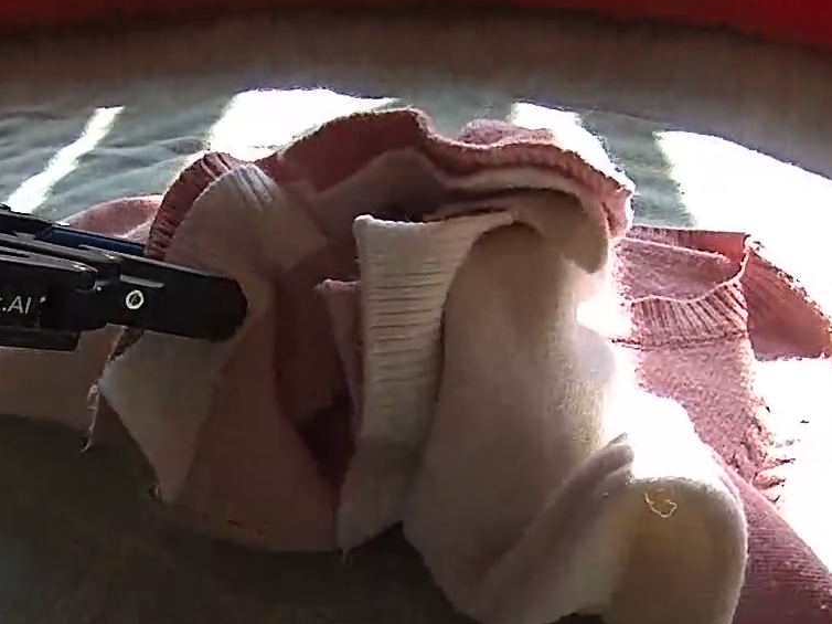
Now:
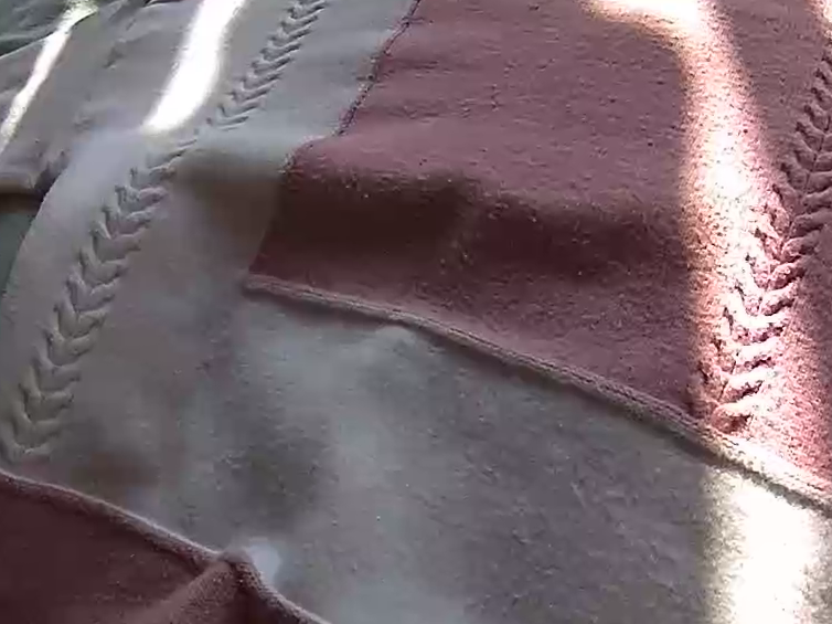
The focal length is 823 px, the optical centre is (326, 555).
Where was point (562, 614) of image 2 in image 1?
out of view
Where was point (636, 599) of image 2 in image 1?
out of view
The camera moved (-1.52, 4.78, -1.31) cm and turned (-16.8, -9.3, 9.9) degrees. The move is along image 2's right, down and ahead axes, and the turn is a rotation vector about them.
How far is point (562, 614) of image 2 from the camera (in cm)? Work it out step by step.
Same point in image 1: out of view, so can't triangulate
Depth: about 22.5 cm
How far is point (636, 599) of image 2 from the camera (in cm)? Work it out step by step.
Same point in image 1: out of view, so can't triangulate
Depth: about 21.7 cm
